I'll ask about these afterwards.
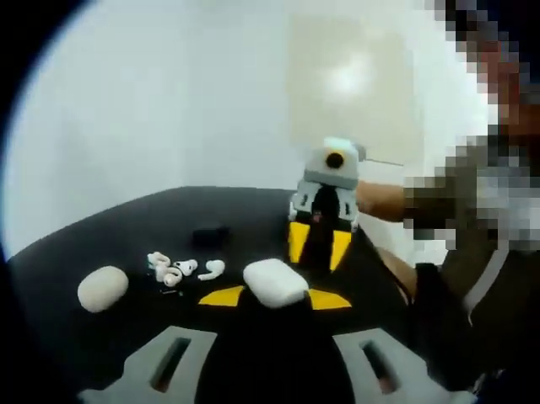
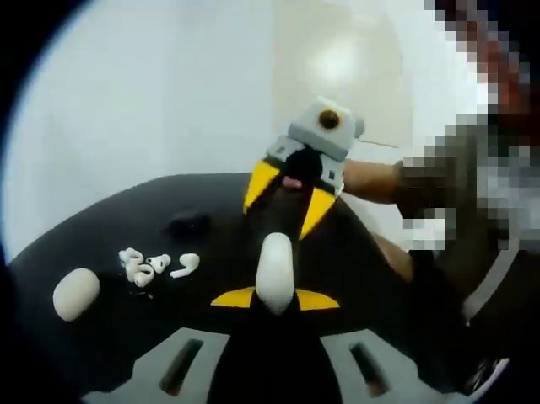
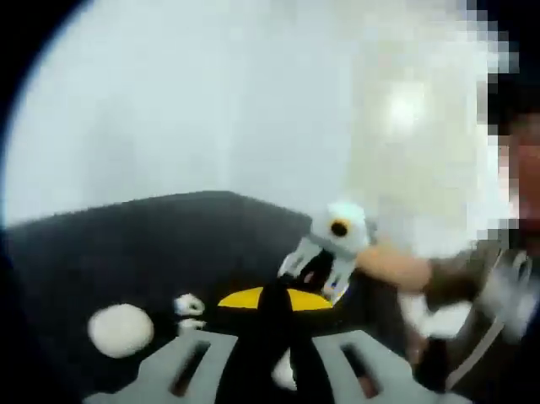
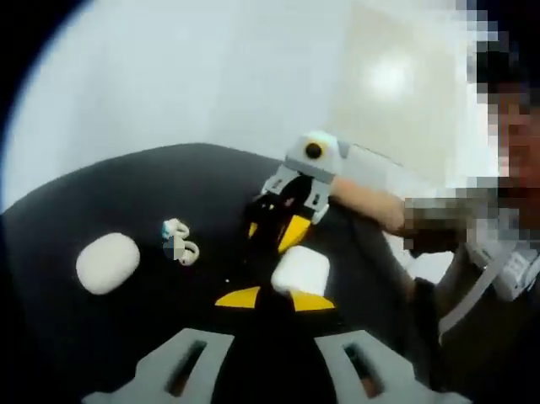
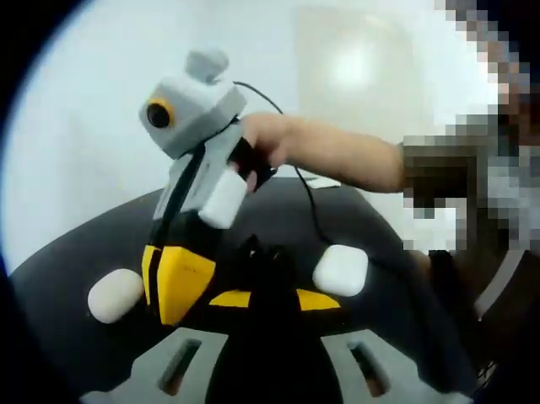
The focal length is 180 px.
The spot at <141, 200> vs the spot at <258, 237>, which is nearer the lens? The spot at <258, 237>
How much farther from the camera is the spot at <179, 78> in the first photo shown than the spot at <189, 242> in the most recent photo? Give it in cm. 47.6 cm
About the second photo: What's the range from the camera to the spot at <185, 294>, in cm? Approx. 11.3 cm
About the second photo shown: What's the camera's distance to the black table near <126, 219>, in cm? Approx. 24.0 cm
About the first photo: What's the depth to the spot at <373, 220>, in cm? Approx. 70.3 cm
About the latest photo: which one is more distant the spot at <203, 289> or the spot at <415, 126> The spot at <415, 126>
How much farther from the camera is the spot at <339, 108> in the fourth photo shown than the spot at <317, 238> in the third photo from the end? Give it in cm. 33.2 cm
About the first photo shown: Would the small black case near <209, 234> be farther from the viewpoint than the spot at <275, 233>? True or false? False
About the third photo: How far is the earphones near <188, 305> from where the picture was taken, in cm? Approx. 14.4 cm
